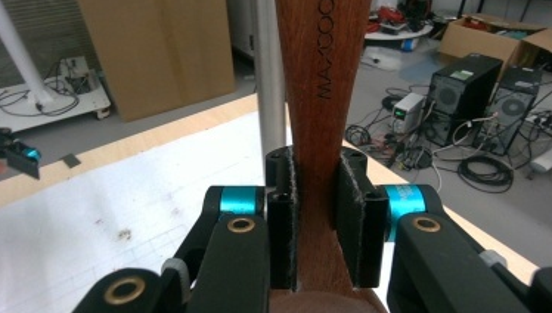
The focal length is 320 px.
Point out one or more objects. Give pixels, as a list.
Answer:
- pole (266, 67)

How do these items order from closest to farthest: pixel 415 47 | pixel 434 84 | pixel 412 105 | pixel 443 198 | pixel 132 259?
pixel 132 259
pixel 443 198
pixel 434 84
pixel 412 105
pixel 415 47

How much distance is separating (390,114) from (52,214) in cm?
182.1

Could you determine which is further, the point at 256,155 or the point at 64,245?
the point at 256,155

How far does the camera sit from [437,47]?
9.175 ft

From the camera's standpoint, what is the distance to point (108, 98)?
2.05 m

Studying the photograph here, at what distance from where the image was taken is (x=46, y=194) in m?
0.51

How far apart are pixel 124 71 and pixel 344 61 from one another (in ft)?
6.29

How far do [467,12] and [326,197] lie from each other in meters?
3.50

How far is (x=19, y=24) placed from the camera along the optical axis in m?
2.00

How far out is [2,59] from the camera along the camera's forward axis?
2.07 meters

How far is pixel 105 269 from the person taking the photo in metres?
0.39

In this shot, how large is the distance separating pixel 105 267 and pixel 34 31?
231.4 cm

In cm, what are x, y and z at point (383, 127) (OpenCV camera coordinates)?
(61.1, -16.4, 182.5)

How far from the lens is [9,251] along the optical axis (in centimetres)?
42.2

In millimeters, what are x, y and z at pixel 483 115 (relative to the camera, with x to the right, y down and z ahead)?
(1084, -212, 1655)

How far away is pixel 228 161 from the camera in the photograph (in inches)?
21.94

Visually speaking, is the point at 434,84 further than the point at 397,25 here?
No
